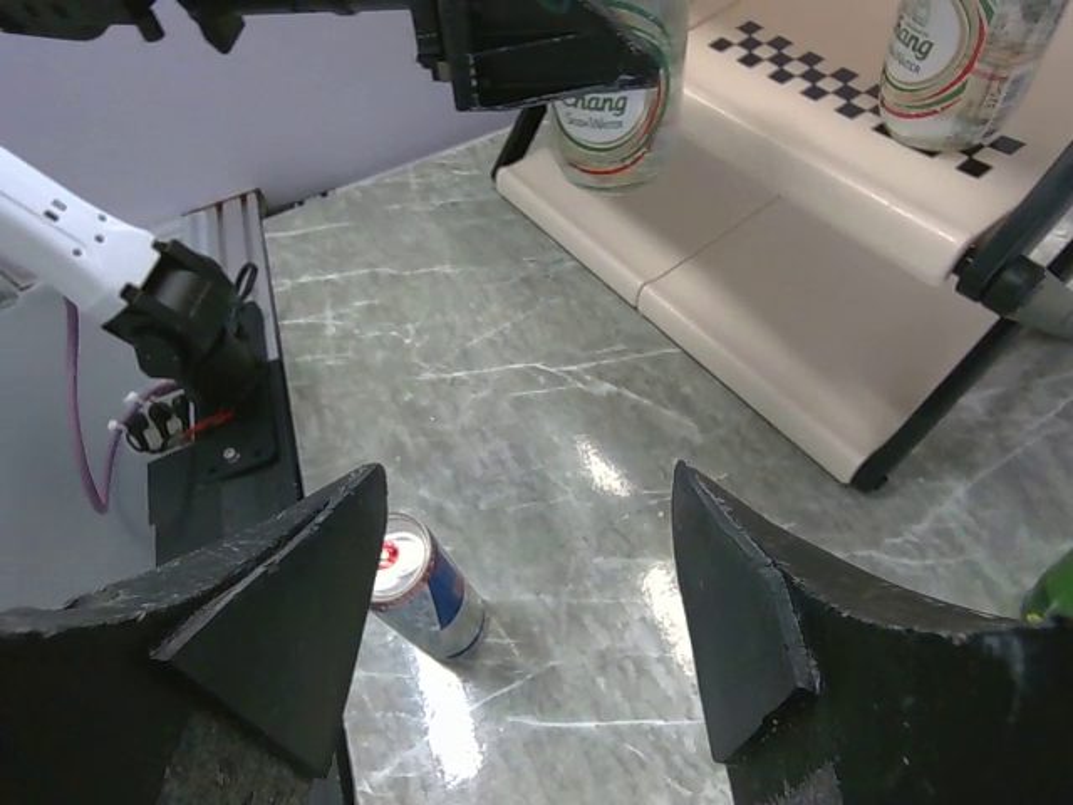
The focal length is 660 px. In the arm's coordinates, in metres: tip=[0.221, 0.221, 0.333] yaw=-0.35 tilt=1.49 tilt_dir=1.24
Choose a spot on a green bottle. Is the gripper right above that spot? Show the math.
Green bottle: at (1048, 599)
Going straight down, the gripper lands at: (620, 724)
Error right in the picture ≈ 0.252 m
Error up in the picture ≈ 0.055 m
Picture right, in the arm's axes = (cos(yaw), sin(yaw)) = (cos(-0.35), sin(-0.35)) = (0.939, -0.343)
Picture up, in the arm's axes = (-sin(yaw), cos(yaw)) = (0.343, 0.939)
Move = error right × picture right + error up × picture up = 0.252 × (0.939, -0.343) + 0.055 × (0.343, 0.939) = (0.255, -0.035) m
New position = tip + move = (0.221, 0.221) + (0.255, -0.035) = (0.476, 0.186) m
Length of the move = √(0.255² + (-0.035)²) = 0.257 m
Lined up (within 0.02 m)? 0.257 ≥ 0.02, so no
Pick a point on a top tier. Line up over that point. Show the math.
Top tier: at (780, 74)
Going straight down, the gripper lands at: (620, 724)
Error right in the picture ≈ 0.125 m
Error up in the picture ≈ 0.305 m
Picture right, in the arm's axes = (cos(yaw), sin(yaw)) = (cos(-0.35), sin(-0.35)) = (0.939, -0.343)
Picture up, in the arm's axes = (-sin(yaw), cos(yaw)) = (0.343, 0.939)
Move = error right × picture right + error up × picture up = 0.125 × (0.939, -0.343) + 0.305 × (0.343, 0.939) = (0.222, 0.244) m
New position = tip + move = (0.221, 0.221) + (0.222, 0.244) = (0.443, 0.465) m
Length of the move = √(0.222² + 0.244²) = 0.330 m
Lined up before moving (within 0.02 m)? 0.330 ≥ 0.02, so no
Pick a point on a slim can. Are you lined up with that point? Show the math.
Slim can: at (423, 596)
Going straight down, the gripper lands at: (620, 724)
Error right in the picture ≈ -0.096 m
Error up in the picture ≈ 0.046 m
Picture right, in the arm's axes = (cos(yaw), sin(yaw)) = (cos(-0.35), sin(-0.35)) = (0.939, -0.343)
Picture up, in the arm's axes = (-sin(yaw), cos(yaw)) = (0.343, 0.939)
Move = error right × picture right + error up × picture up = -0.096 × (0.939, -0.343) + 0.046 × (0.343, 0.939) = (-0.074, 0.076) m
New position = tip + move = (0.221, 0.221) + (-0.074, 0.076) = (0.147, 0.297) m
Length of the move = √((-0.074)² + 0.076²) = 0.106 m
Lined up (within 0.02 m)? 0.106 ≥ 0.02, so no
